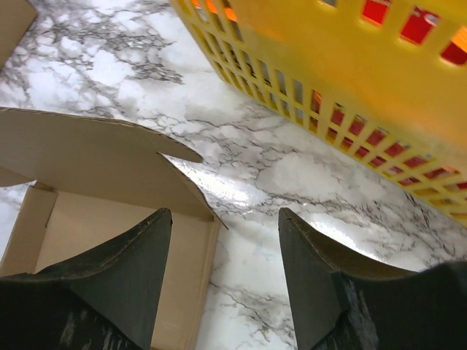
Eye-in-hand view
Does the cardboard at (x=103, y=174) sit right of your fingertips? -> no
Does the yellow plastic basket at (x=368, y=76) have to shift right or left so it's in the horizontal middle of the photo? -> left
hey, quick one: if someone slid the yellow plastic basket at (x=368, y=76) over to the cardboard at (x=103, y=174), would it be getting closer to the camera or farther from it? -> farther
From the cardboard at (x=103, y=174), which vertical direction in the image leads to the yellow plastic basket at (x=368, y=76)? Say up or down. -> up
